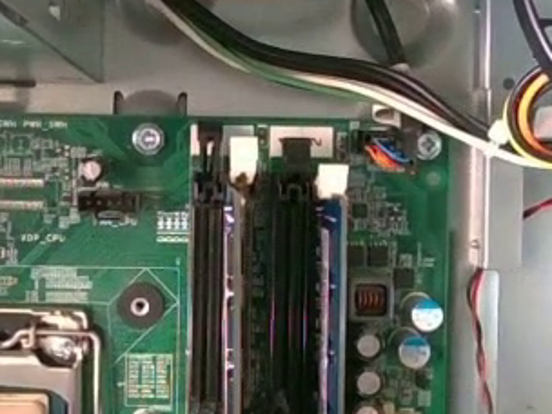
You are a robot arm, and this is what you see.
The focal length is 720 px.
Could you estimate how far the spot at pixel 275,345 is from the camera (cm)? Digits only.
17.1
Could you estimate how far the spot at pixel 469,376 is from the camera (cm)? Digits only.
20.6
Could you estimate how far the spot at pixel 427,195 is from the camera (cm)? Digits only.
19.4
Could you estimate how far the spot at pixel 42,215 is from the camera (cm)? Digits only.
18.2
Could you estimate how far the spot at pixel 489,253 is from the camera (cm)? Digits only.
20.3
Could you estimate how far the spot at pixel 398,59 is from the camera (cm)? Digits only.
19.6
